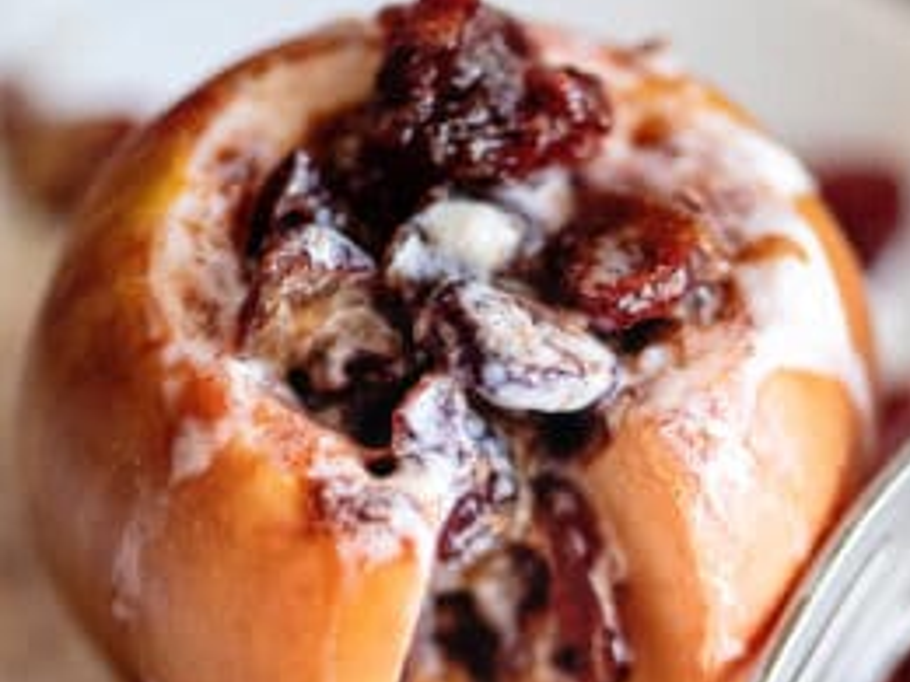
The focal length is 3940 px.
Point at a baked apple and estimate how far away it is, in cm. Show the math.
Pixel: (442, 407)
Endpoints: (64, 589), (827, 218)
Size in the image = √((827 − 64)² + (589 − 218)²) = 848 px
Real size ≈ 7.7 cm
Distance from the camera = focal length × real size / size in the image = 3940 × 7.7 / 848 = 35.8 cm
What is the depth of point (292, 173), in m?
0.357
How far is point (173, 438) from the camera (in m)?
0.352
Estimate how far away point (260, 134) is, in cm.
36.7
